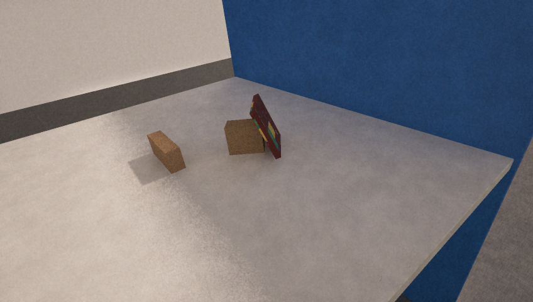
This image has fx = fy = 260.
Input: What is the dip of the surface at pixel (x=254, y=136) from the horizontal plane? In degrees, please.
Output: 90°
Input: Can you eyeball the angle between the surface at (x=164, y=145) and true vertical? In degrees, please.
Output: 90°
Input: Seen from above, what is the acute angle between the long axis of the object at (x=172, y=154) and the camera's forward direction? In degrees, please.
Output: 35°
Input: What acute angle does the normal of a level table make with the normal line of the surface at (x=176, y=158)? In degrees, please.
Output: 90°
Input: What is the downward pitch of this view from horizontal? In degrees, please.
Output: 31°
